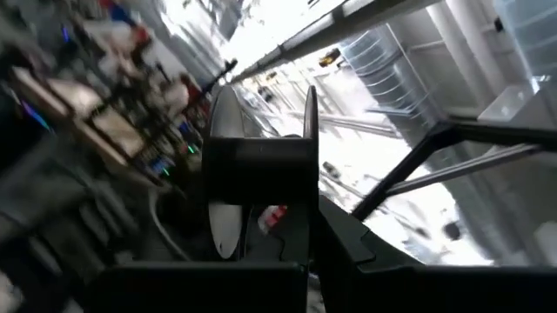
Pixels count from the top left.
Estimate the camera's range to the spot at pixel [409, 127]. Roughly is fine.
265 cm
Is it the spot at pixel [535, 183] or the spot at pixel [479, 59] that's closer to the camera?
the spot at pixel [479, 59]
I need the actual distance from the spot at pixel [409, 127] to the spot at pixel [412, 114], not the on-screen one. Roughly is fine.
17 cm
